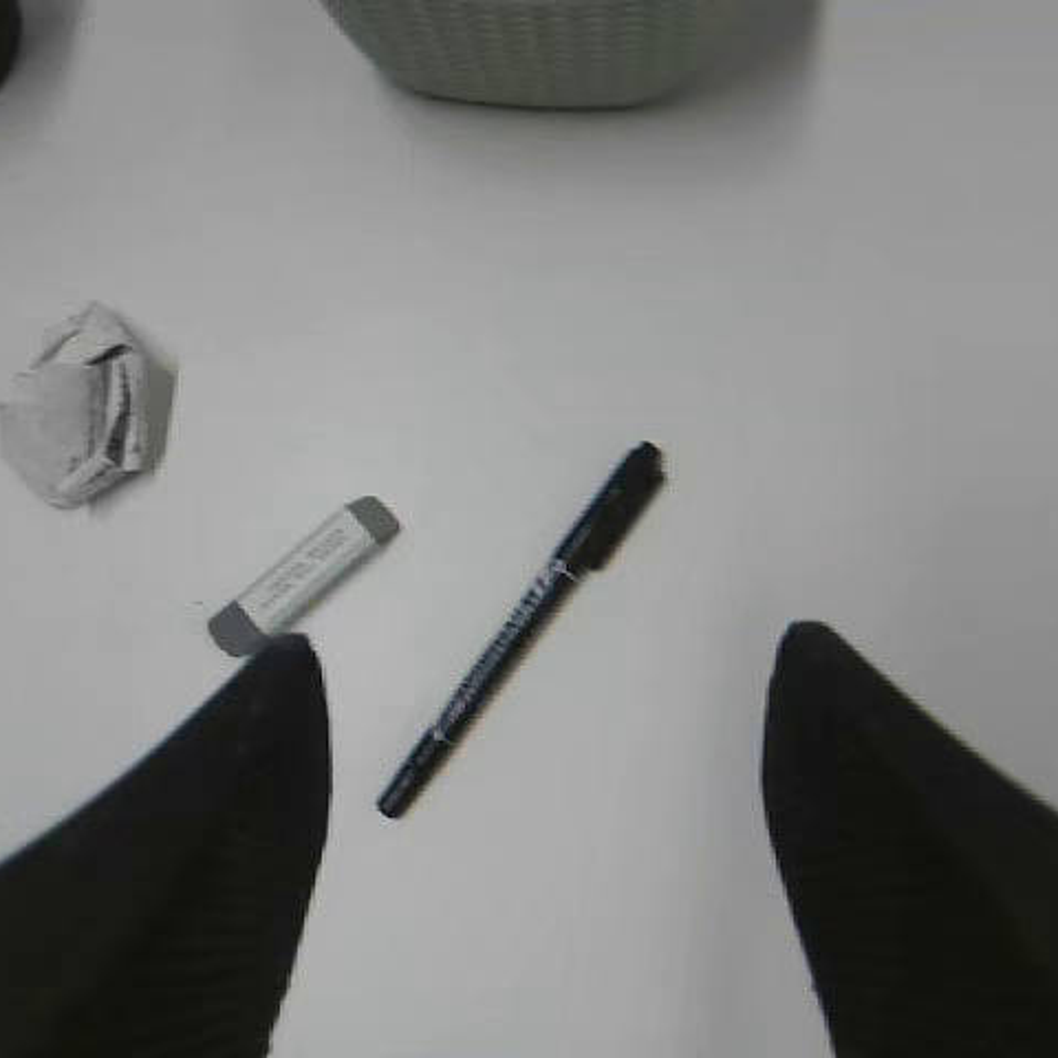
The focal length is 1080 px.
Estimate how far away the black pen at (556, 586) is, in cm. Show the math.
True size ≈ 13.6 cm
Edges: (387, 813), (658, 452)
Size in the image = √((658 - 387)² + (813 - 452)²) = 451 px
Depth = focal length · true size / size in the image = 1080 · 13.6 / 451 = 32.6 cm
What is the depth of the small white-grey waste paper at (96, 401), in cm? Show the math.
True size ≈ 5.7 cm
Edges: (19, 475), (148, 352)
Size in the image = √((148 - 19)² + (475 - 352)²) = 178 px
Depth = focal length · true size / size in the image = 1080 · 5.7 / 178 = 34.6 cm
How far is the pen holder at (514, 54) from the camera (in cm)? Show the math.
True size ≈ 11.1 cm
Edges: (366, 54), (708, 54)
Size in the image = 708 - 366 = 342 px
Depth = focal length · true size / size in the image = 1080 · 11.1 / 342 = 35.1 cm
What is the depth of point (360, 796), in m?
0.33
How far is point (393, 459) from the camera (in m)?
0.35
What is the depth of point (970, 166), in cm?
36.6
